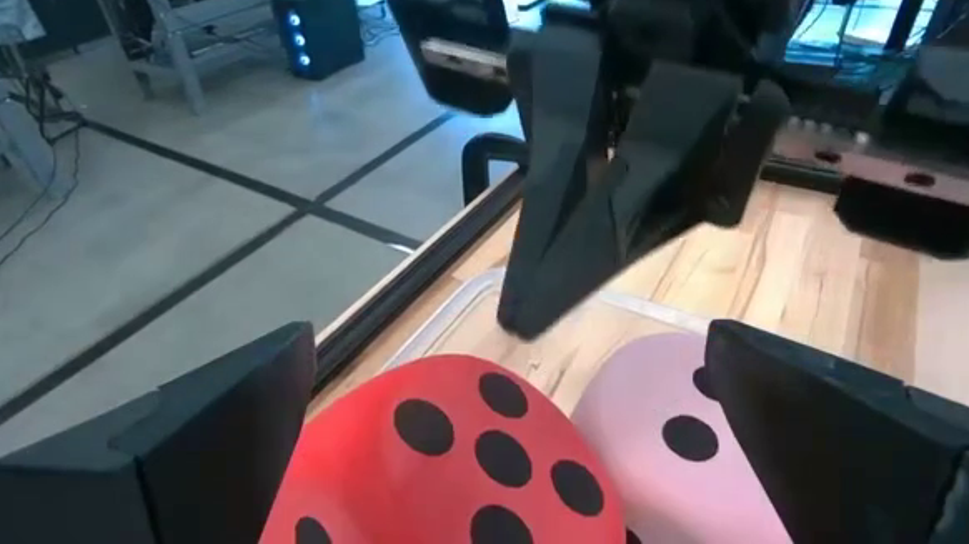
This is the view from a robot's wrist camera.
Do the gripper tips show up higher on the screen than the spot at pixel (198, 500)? Yes.
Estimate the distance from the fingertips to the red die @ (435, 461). My estimate: 43 mm.
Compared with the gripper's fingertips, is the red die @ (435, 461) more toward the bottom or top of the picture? The red die @ (435, 461) is closer to the bottom edge than the gripper's fingertips.
